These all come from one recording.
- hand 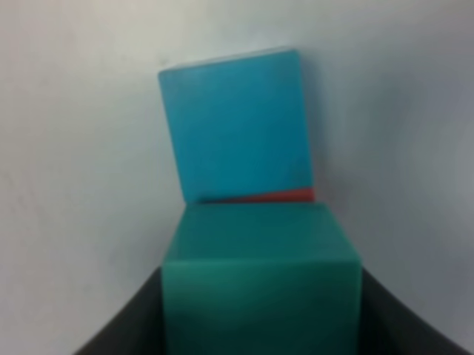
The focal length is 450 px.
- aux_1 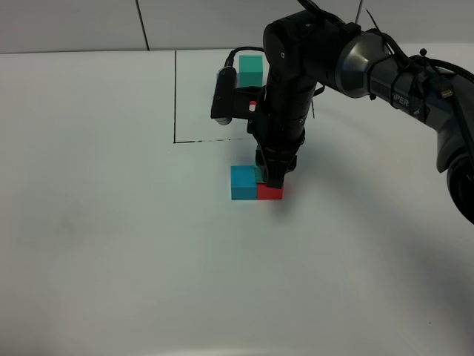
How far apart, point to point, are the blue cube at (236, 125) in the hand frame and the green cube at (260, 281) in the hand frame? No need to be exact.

0.05m.

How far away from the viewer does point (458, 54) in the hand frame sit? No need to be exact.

0.17m.

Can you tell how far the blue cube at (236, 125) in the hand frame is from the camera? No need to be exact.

0.14m.

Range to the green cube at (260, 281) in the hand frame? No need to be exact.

0.11m.

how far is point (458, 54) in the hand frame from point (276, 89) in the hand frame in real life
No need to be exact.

0.07m.

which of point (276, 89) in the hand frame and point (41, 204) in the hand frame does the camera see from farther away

Point (41, 204) in the hand frame.

